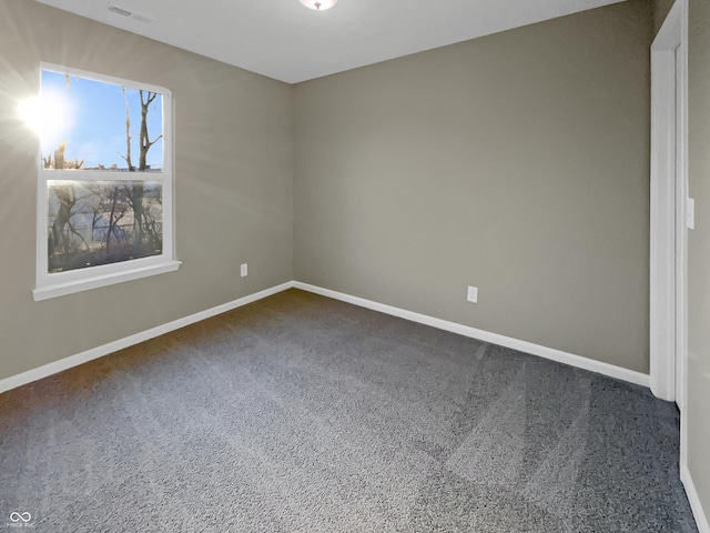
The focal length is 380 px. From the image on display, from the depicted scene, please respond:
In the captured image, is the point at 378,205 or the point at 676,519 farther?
the point at 378,205

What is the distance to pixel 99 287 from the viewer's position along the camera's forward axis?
2.79 meters

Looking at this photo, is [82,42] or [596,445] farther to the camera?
[82,42]

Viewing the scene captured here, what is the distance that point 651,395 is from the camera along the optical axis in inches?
90.4

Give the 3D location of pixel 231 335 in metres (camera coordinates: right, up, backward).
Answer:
(-1.06, -0.59, -3.20)

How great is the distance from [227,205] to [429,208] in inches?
77.3

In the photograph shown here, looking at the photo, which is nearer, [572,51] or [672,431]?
[672,431]

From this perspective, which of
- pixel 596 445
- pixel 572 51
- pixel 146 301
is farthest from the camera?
pixel 146 301

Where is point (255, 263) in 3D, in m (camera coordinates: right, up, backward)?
(-1.08, 0.03, -4.09)

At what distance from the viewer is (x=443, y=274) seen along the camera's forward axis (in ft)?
10.9

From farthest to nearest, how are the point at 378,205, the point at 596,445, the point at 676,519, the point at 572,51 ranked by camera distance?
1. the point at 378,205
2. the point at 572,51
3. the point at 596,445
4. the point at 676,519

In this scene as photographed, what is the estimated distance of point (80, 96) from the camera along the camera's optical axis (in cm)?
264

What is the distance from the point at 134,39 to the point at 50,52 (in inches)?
24.0

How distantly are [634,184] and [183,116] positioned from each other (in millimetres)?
3418

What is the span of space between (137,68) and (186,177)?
870 millimetres

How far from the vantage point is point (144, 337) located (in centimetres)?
310

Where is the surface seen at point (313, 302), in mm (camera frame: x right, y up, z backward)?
(-451, -390, -4062)

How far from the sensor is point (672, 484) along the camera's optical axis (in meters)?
1.61

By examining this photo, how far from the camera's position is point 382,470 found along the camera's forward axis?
1.71 meters

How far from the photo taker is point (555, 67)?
8.42 ft

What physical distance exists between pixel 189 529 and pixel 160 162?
9.08 feet

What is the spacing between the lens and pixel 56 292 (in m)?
2.54

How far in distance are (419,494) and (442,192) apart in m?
2.34
